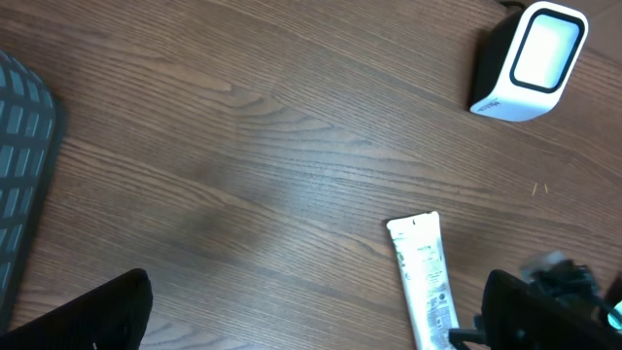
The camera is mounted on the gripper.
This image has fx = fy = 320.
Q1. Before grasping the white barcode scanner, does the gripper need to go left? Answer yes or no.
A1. no

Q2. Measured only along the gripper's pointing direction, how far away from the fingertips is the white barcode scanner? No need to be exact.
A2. 32 centimetres

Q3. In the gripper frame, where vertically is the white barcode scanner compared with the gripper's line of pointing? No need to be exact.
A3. up by 4 centimetres

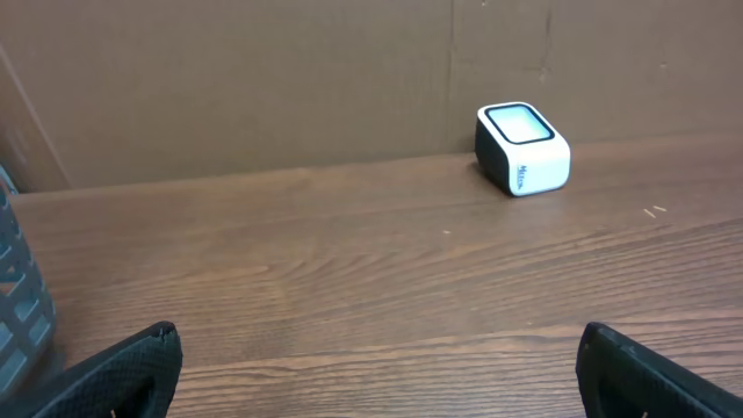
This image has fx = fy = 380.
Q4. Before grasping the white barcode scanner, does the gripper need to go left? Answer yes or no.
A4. no

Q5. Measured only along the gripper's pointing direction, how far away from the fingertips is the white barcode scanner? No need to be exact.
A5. 38 centimetres

